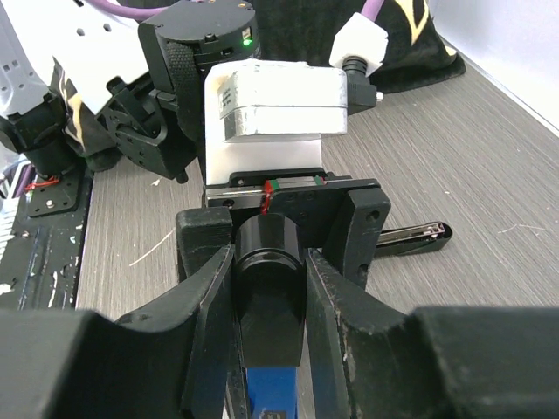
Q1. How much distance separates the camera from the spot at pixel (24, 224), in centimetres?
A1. 48.4 cm

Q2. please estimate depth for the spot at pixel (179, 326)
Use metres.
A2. 0.062 m

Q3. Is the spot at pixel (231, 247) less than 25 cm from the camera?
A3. Yes

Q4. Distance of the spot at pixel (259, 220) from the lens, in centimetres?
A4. 13.4 cm

